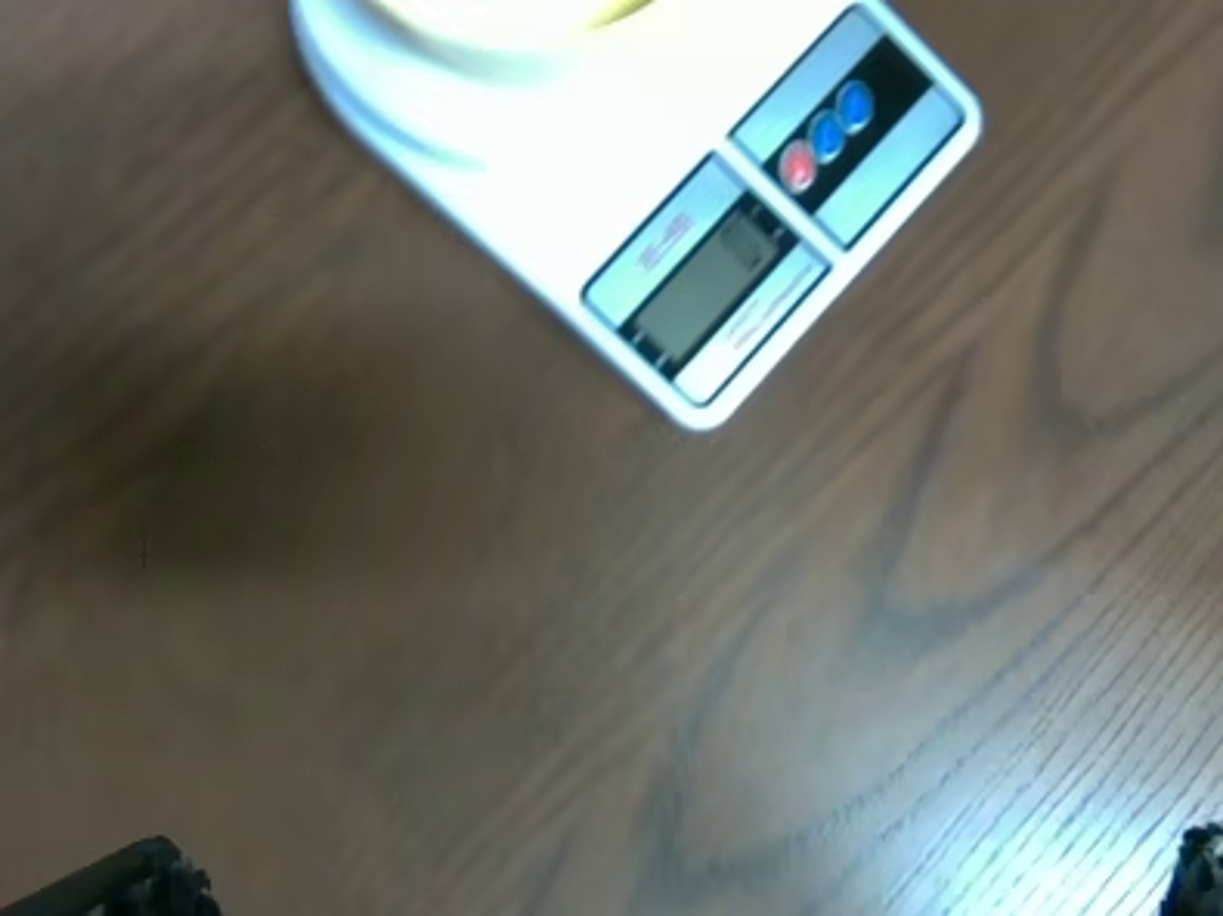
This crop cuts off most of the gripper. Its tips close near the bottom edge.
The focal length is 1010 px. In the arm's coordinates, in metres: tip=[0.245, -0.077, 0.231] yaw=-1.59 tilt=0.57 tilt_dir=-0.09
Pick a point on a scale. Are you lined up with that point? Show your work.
Scale: at (679, 159)
Where the gripper would land: (651, 742)
Error right in the picture: about 0.005 m
Error up in the picture: about 0.189 m
Picture right, in the arm's axes = (cos(yaw), sin(yaw)) = (cos(-1.59), sin(-1.59)) = (-0.019, -1.000)
Picture up, in the arm's axes = (-sin(yaw), cos(yaw)) = (1.000, -0.019)
Move = error right * picture right + error up * picture up = 0.005 * (-0.019, -1.000) + 0.189 * (1.000, -0.019) = (0.189, -0.009) m
Goal = tip + move = (0.245, -0.077) + (0.189, -0.009) = (0.434, -0.086) m
Length of the move = sqrt(0.189^2 + (-0.009)^2) = 0.189 m
Lined up (within 0.02 m)? 0.189 >= 0.02, so no
